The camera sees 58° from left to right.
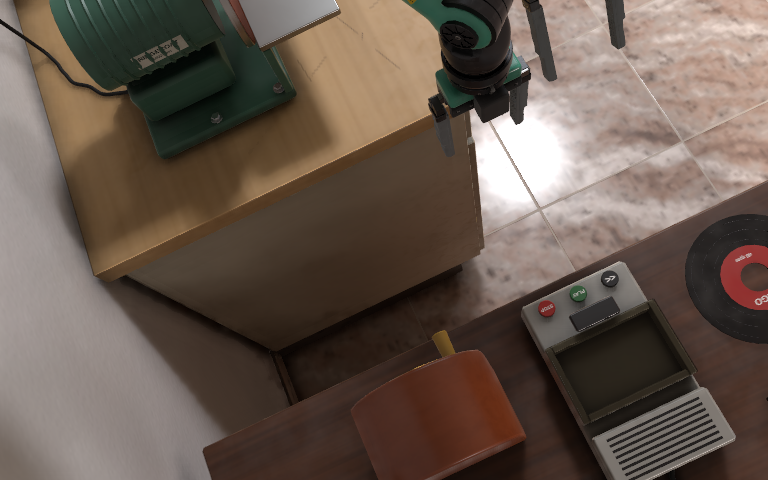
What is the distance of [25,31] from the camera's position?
1140 mm

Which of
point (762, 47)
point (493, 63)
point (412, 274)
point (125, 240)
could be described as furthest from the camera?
point (762, 47)

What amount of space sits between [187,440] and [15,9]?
766 mm

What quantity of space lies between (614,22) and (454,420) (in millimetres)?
500

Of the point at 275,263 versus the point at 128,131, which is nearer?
the point at 128,131

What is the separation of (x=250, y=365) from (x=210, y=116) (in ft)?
2.283

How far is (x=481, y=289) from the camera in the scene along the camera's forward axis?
1778 millimetres

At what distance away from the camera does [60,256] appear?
916 mm

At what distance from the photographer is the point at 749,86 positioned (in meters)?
1.829

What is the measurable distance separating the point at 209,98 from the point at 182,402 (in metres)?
0.466

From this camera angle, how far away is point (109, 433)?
0.830 meters

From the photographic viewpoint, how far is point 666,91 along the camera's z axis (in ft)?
6.111

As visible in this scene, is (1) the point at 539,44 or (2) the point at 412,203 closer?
(1) the point at 539,44

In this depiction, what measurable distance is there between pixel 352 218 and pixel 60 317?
50.6 centimetres

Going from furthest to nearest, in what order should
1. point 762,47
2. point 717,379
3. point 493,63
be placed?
point 762,47 > point 717,379 > point 493,63

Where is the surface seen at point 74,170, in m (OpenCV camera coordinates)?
(-0.462, -0.104, 1.040)

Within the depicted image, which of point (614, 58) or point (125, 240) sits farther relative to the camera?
point (614, 58)

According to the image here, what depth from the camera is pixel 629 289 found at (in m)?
0.897

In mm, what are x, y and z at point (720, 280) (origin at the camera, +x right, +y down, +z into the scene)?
(441, 53, 913)

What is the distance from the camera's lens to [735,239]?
0.927 meters

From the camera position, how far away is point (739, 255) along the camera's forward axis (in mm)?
919

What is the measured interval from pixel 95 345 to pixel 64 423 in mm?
161

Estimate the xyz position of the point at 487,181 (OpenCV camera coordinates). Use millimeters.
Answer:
(277, -157, 1867)
